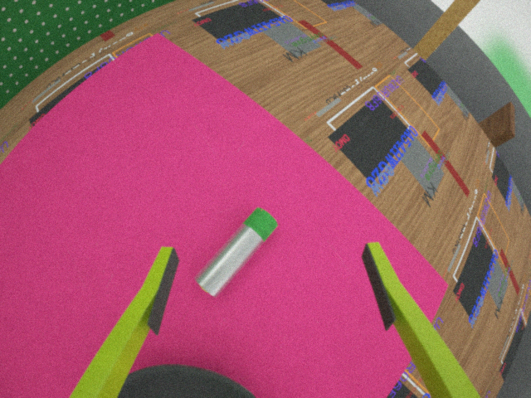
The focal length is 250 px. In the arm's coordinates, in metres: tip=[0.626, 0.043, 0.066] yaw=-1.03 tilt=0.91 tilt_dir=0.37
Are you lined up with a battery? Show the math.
Battery: at (236, 252)
Spot straight below the gripper: (247, 261)
Gap right in the image ≈ -0.011 m
Gap up in the image ≈ 0.005 m
Image right, in the arm's axes = (cos(yaw), sin(yaw)) = (cos(-1.03), sin(-1.03)) = (0.515, -0.857)
Image up, in the arm's axes = (-sin(yaw), cos(yaw)) = (0.857, 0.515)
Move = gap right × image right + gap up × image up = -0.011 × (0.515, -0.857) + 0.005 × (0.857, 0.515) = (-0.001, 0.012) m
New position = tip + move = (0.626, 0.043) + (-0.001, 0.012) = (0.625, 0.055) m
Length of the move = √((-0.001)² + 0.012²) = 0.012 m
Lined up (within 0.02 m)? 0.012 < 0.02, so yes
